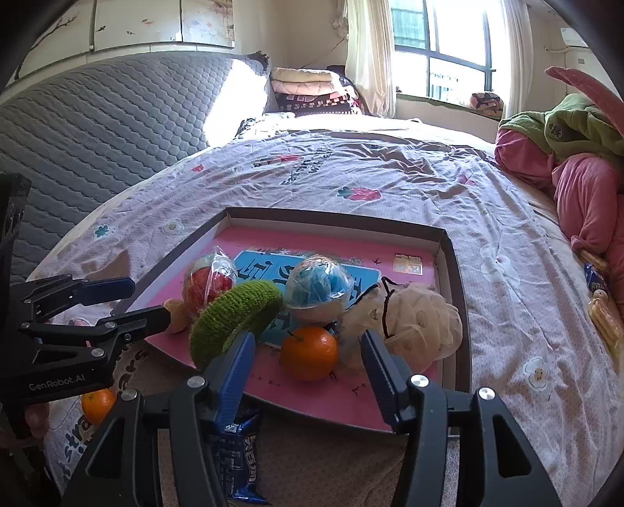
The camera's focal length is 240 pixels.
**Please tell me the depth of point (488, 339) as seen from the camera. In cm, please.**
16.3 cm

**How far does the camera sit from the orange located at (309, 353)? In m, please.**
0.142 m

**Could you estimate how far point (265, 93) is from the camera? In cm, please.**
129.7 cm

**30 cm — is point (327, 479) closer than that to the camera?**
Yep

